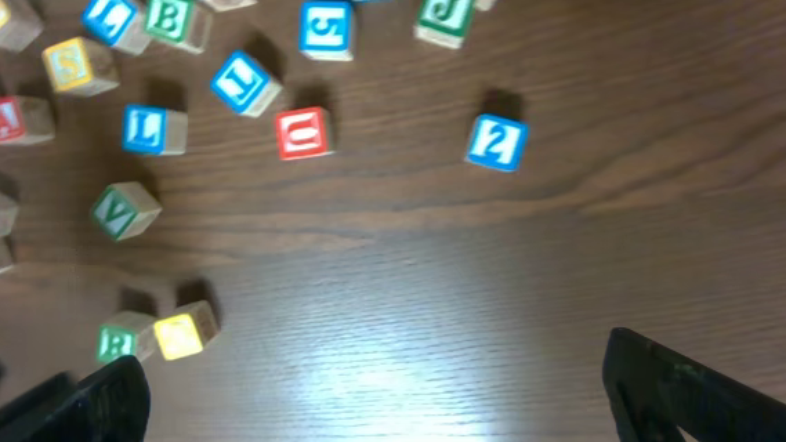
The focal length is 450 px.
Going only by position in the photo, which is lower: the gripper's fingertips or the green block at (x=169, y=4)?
In the photo, the gripper's fingertips appear lower than the green block at (x=169, y=4).
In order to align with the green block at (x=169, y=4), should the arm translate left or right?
That's left.
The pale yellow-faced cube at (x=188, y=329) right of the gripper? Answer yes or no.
No.
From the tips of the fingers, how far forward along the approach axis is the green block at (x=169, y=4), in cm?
Still 24.8 cm.
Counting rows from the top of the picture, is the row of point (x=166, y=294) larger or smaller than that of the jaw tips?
The row number is smaller for point (x=166, y=294).
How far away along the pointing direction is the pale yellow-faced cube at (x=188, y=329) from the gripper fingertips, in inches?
Approx. 7.3 in.
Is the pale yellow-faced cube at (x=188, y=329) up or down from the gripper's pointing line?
You'd move down.
